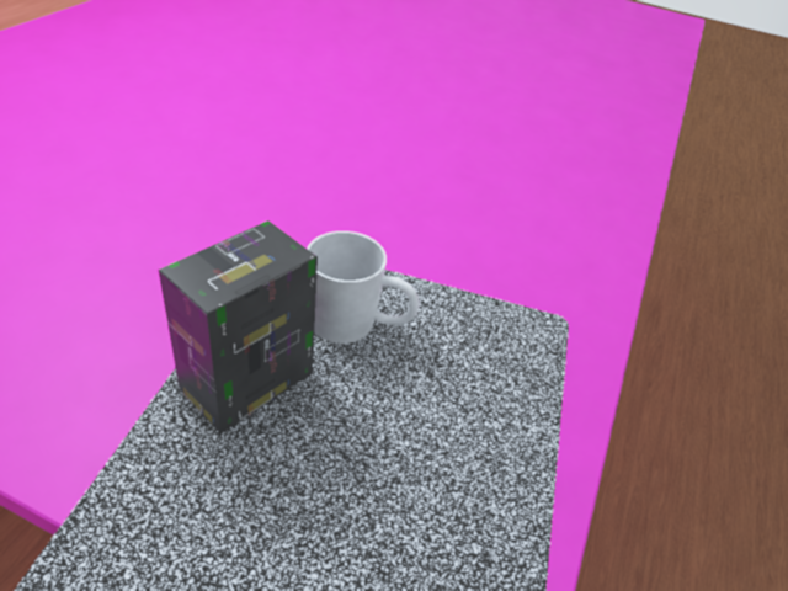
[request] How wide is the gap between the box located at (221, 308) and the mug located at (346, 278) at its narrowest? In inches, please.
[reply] 1.3 inches.
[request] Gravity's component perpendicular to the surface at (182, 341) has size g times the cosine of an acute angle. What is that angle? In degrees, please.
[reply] 90 deg.
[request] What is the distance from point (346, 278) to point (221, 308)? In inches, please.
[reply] 9.3 inches.
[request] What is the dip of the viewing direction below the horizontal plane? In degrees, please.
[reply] 42 deg.
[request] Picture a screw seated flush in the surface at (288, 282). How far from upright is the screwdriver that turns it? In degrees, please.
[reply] 90 deg.
